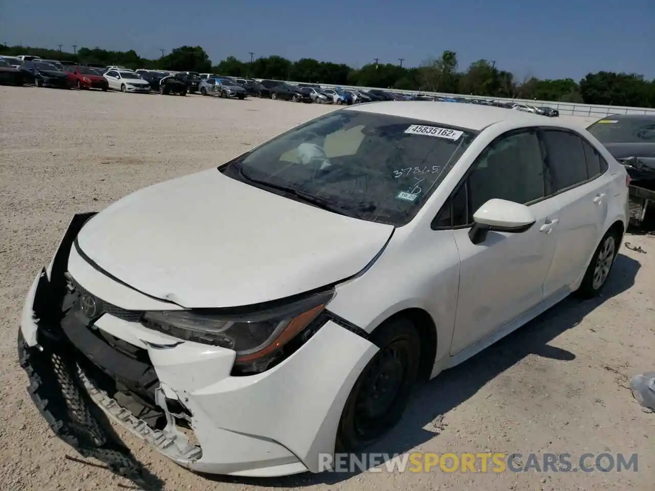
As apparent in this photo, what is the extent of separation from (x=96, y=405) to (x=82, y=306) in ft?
1.66

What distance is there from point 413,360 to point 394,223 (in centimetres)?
73

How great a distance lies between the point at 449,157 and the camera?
10.2 feet

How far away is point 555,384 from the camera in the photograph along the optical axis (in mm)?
3492

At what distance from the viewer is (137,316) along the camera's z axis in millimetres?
2203

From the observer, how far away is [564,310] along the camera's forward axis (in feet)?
15.2

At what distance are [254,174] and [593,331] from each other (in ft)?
9.72

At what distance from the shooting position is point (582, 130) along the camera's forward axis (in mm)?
4453

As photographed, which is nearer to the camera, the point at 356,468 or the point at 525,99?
the point at 356,468

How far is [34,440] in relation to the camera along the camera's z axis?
2574mm

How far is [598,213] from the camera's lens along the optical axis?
13.9 ft

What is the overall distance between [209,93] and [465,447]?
38.6 metres

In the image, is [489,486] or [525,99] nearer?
[489,486]

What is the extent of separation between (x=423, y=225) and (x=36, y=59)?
45.2m

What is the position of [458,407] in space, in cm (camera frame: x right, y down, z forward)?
(77, 95, 314)

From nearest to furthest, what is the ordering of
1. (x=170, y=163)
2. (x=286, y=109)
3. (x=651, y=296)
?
(x=651, y=296)
(x=170, y=163)
(x=286, y=109)

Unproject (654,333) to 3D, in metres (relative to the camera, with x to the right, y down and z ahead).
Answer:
(2.67, 0.72, 4.36)

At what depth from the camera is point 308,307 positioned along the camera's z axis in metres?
2.24

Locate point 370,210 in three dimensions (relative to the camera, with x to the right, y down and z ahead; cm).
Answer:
(23, -19, 287)

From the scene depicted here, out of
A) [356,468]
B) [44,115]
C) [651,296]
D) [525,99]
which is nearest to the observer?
[356,468]

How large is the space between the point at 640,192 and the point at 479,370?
4330 millimetres

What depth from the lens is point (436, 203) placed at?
2.85 m

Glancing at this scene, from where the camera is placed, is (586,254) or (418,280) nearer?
(418,280)
